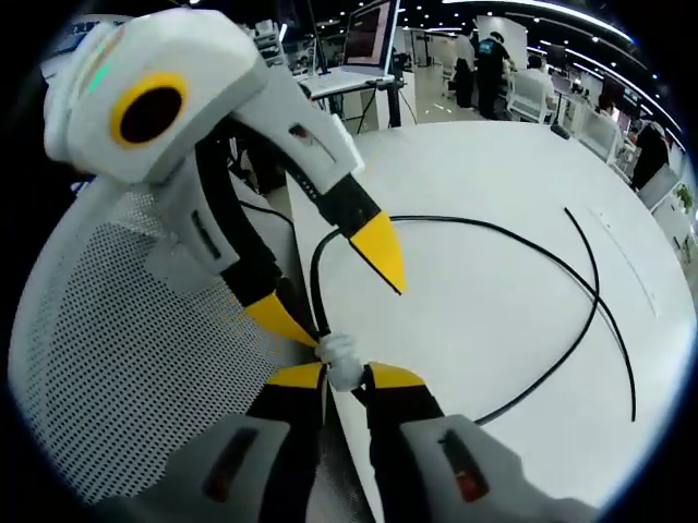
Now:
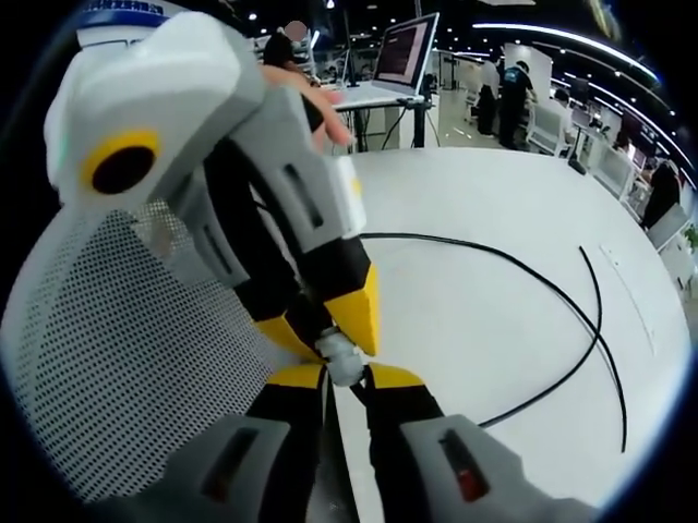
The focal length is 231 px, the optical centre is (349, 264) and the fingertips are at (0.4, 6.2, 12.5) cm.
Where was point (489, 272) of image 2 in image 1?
[480, 247]
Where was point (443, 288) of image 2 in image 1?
[434, 267]
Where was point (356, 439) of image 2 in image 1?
[359, 438]
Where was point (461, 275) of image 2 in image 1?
[452, 252]
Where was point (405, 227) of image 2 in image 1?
[389, 209]
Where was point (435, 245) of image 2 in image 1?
[423, 224]
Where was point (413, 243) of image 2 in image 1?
[401, 224]
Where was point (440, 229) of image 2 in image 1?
[424, 207]
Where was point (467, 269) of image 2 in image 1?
[457, 246]
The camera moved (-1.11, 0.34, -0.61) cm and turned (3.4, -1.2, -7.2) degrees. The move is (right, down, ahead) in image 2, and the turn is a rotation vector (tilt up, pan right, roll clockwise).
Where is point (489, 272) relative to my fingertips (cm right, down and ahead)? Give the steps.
Match in image 1: (480, 247)
Lens distortion: too large to triangulate
Depth by eye: about 26.2 cm
Right of the camera: about 18.2 cm
Down from the camera: about 1.2 cm
From the fingertips = (right, down, depth) - fingertips = (18.2, 1.2, 26.2) - (0.4, 6.2, 12.5) = (17.8, -5.0, 13.7) cm
Is that point where the fingertips would close? no
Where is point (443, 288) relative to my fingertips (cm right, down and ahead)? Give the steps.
Match in image 1: (434, 267)
Lens distortion: small
With the camera's turn undone = (434, 267) rotated by (-3.4, 1.2, 7.2) degrees = (438, 292)
Shift in x = 438 - 443 = -5 px, too small to triangulate
Depth by eye: about 25.4 cm
Right of the camera: about 11.0 cm
Down from the camera: about 2.8 cm
From the fingertips = (right, down, depth) - fingertips = (11.0, 2.8, 25.4) - (0.4, 6.2, 12.5) = (10.6, -3.4, 12.9) cm
Is that point where the fingertips would close? no
